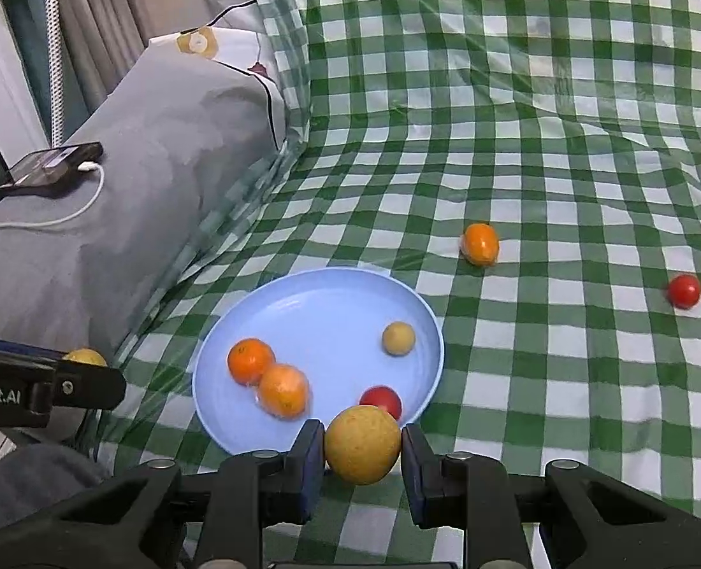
How far from the light blue plate near (x=330, y=303) is the surface at (x=552, y=54)?
1: 47.3 cm
2: 30.1 cm
Answer: 1
What is the Euclidean distance between the surface at (x=420, y=478) and the surface at (x=462, y=387)?
1: 55.8 cm
2: 25.6 cm
Answer: 2
From this vantage point, how far off is the light blue plate near (x=330, y=303)?
1: 42.5 cm
2: 21.5 cm
3: 15.2 cm
4: 30.2 cm
Answer: 1
